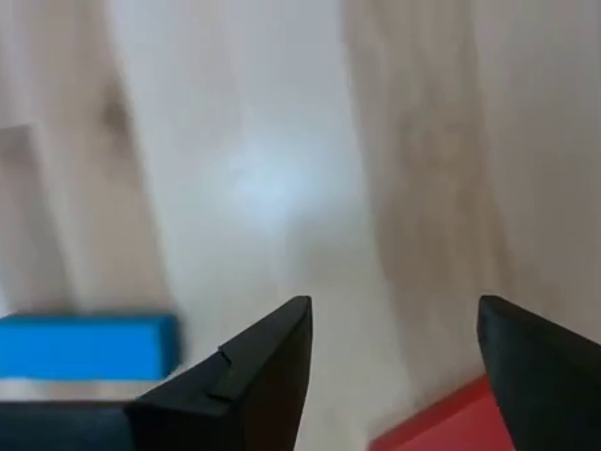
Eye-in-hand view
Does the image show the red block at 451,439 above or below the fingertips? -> below
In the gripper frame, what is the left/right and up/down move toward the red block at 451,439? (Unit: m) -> 0.027 m right and 0.069 m down
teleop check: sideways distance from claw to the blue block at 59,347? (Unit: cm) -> 12.5 cm left
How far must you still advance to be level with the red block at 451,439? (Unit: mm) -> ~31 mm
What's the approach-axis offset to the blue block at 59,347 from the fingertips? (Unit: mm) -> ~47 mm
